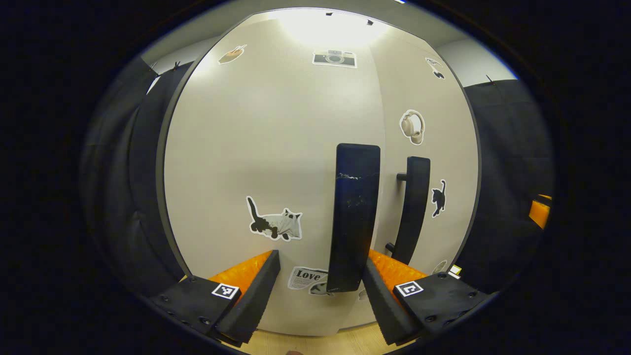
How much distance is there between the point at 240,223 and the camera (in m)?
0.149

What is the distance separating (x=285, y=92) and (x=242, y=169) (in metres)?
0.103

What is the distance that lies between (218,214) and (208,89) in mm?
178

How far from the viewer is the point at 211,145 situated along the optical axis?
141mm

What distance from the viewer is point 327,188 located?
0.151 meters

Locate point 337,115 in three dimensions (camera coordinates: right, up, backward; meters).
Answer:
(0.020, 0.074, -0.148)

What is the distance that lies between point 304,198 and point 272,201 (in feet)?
0.105

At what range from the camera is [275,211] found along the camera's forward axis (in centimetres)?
15.0

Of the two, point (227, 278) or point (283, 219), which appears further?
point (283, 219)

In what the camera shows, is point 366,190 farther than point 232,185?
No

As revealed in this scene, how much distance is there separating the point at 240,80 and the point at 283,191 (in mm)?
160

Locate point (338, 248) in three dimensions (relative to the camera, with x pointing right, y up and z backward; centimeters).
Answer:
(1.6, -6.1, -11.0)

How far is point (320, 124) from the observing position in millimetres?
148

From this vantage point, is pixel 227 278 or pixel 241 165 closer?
pixel 227 278

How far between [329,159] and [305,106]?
0.066 m

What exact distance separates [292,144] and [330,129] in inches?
1.61

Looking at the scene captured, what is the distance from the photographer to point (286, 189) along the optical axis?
15.0 cm

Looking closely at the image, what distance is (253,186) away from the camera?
147mm

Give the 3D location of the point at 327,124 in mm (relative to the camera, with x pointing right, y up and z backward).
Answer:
(10, 61, -148)

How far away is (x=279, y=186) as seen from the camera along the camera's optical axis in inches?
5.87

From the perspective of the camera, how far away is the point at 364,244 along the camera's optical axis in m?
0.109
